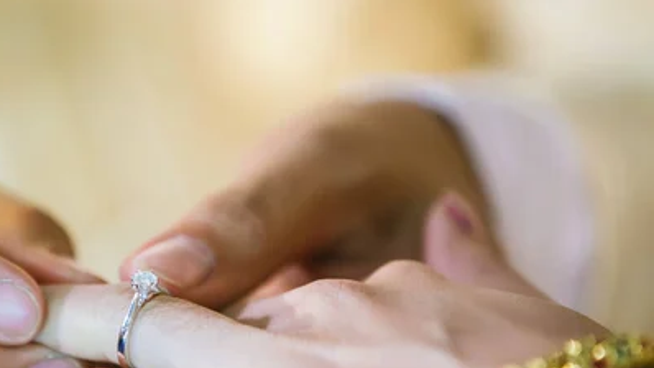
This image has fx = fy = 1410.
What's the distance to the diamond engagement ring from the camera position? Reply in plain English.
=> The diamond engagement ring appears at a camera distance of 34.1 centimetres.
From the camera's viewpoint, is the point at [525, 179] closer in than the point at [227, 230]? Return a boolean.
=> false
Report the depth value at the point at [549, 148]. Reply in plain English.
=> The distance between the lens and the point at [549, 148] is 50.1 centimetres.
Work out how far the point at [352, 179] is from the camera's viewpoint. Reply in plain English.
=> From the viewpoint of this photo, the point at [352, 179] is 43.1 centimetres away.
